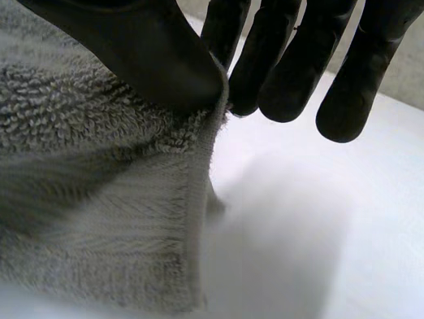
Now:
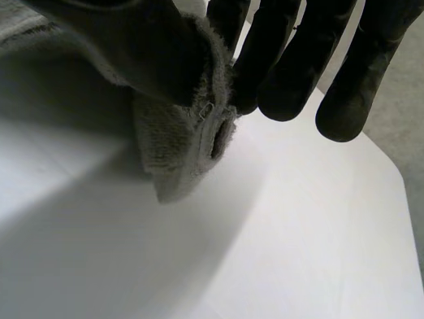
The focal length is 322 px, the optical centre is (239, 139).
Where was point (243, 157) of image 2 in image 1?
[393, 206]
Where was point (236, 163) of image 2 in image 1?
[392, 215]
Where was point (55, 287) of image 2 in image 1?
out of view
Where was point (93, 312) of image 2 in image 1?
out of view
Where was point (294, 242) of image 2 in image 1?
out of view
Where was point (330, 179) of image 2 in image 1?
out of view
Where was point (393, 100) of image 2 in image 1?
out of view
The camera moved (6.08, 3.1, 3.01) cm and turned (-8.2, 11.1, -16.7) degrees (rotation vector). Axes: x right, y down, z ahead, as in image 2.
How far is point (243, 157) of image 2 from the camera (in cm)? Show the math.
Match in image 1: (393, 206)
Lens distortion: small
With the camera's turn undone = (393, 206) rotated by (8.2, -11.1, 16.7) degrees = (303, 186)
Parallax in x = 303 - 243 = 60 px
Pixels from centre = 303 - 239 = 64 px
Depth = (focal length * move right - pixels from centre * move ahead) / parallax = (322 * 6.08 - 64 * 3.01) / 60 = (1957.76 - 192.64) / 60 = 1765.12 / 60 = 29.4 cm
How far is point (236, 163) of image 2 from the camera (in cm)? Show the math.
Match in image 1: (392, 215)
Lens distortion: small
With the camera's turn undone = (392, 215) rotated by (8.2, -11.1, 16.7) degrees = (300, 193)
Parallax in x = 300 - 236 = 64 px
Pixels from centre = 300 - 239 = 61 px
Depth = (focal length * move right - pixels from centre * move ahead) / parallax = (322 * 6.08 - 61 * 3.01) / 64 = (1957.76 - 183.61) / 64 = 1774.15 / 64 = 27.7 cm
